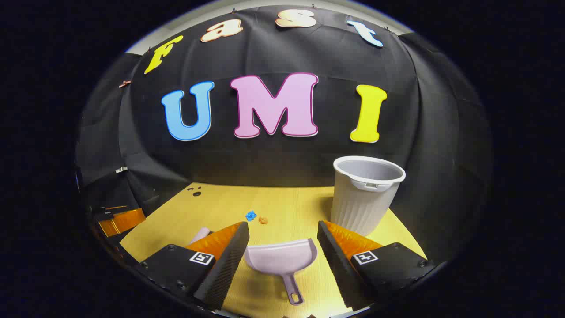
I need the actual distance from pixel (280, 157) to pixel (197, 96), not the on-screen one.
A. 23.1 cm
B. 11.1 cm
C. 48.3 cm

C

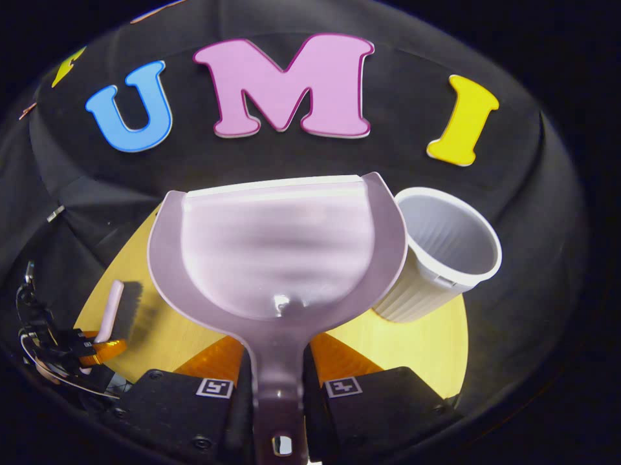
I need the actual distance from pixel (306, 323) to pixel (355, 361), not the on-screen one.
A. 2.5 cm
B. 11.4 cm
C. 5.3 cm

C

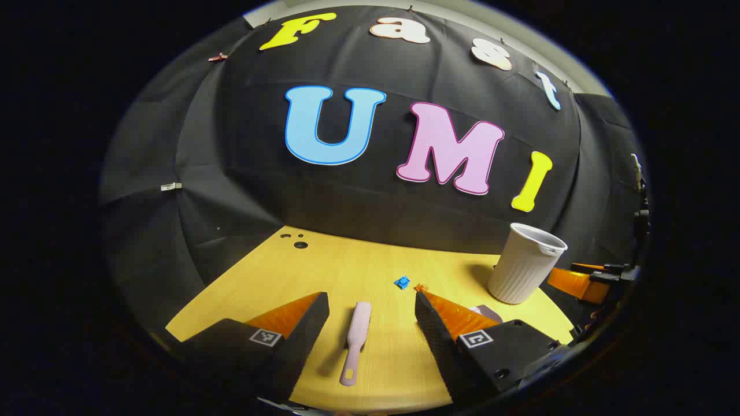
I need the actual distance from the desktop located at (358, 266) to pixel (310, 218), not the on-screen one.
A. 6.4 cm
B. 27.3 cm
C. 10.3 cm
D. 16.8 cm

B

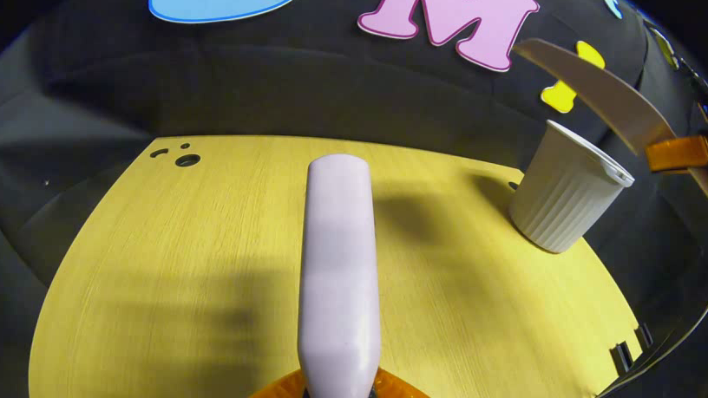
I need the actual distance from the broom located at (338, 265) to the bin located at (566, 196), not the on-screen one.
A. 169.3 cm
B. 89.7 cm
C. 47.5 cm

C

